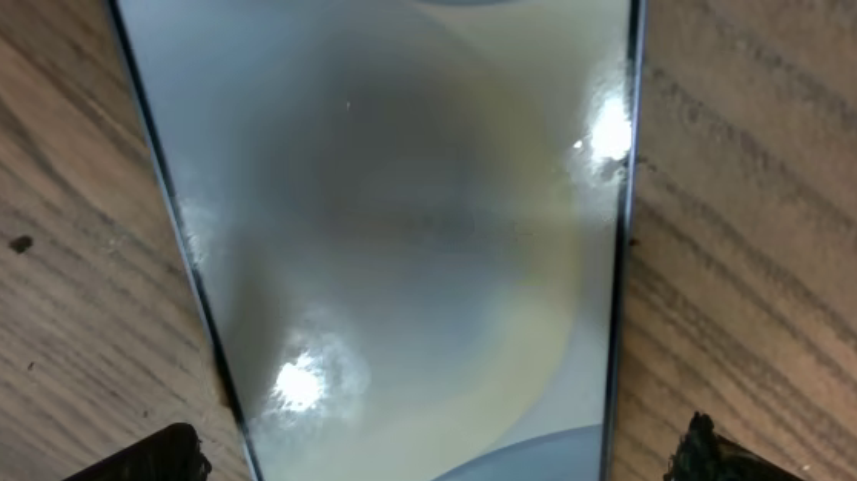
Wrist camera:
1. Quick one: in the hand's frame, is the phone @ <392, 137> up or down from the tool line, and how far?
up: 57 mm
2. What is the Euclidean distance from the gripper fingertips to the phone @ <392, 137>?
approximately 59 mm
